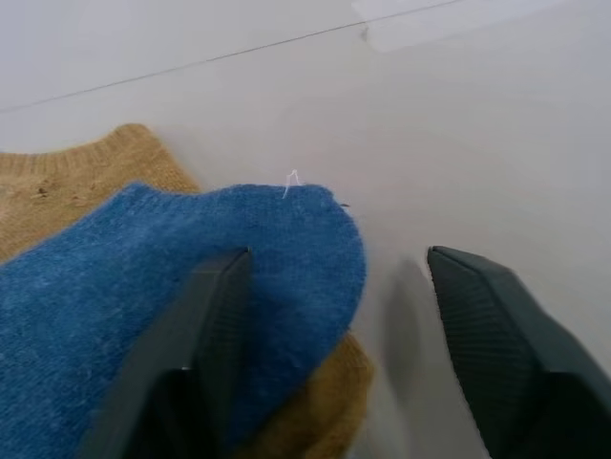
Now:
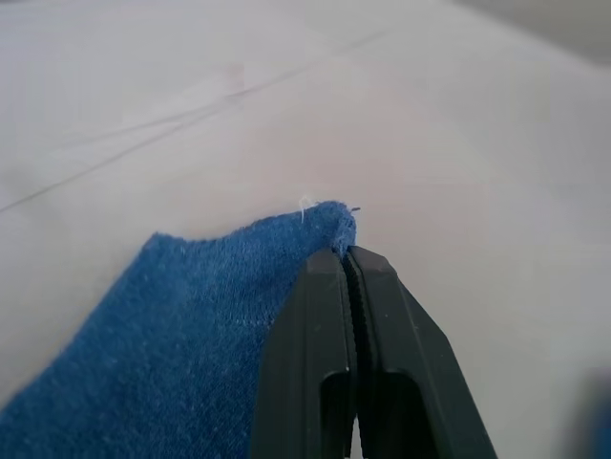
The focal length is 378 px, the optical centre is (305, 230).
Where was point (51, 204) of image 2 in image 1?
[442, 14]
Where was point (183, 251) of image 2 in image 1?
moved
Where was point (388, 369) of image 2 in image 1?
on the gripper
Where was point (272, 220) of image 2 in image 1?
moved
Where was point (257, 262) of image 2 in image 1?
moved
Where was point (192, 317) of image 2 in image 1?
moved
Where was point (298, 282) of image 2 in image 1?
on the gripper
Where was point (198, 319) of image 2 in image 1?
moved
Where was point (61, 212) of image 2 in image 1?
[454, 20]
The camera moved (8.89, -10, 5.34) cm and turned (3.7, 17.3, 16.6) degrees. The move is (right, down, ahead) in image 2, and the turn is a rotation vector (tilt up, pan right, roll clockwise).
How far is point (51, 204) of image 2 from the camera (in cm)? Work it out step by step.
In image 1: (442, 14)
Lens distortion: small
Corrected for the turn = (442, 14) rotated by (-3.7, -17.3, -16.6) degrees = (263, 40)
Disparity in x = 263 - 51 = 212 px
Pixels from centre = 263 - 305 = -42 px
Depth = (focal length * move right - pixels from centre * move ahead) / disparity = (378 * 8.89 - (-42) * 5.34) / 212 = (3360.42 - (-224.28)) / 212 = 3584.7 / 212 = 16.9 cm
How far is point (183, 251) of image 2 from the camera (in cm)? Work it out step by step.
In image 1: it moved, so can't triangulate
Estimated depth ~ 12.6 cm
